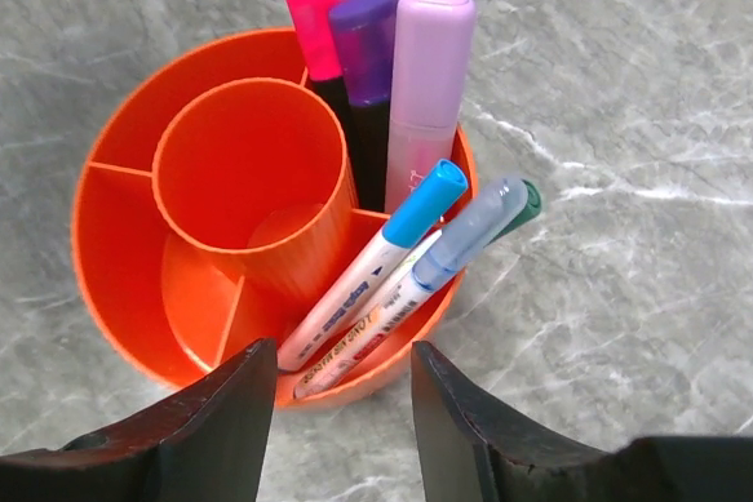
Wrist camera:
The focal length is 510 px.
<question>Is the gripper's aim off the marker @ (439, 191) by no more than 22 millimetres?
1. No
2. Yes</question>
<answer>1</answer>
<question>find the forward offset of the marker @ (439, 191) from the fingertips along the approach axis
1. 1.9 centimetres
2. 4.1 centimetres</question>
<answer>2</answer>
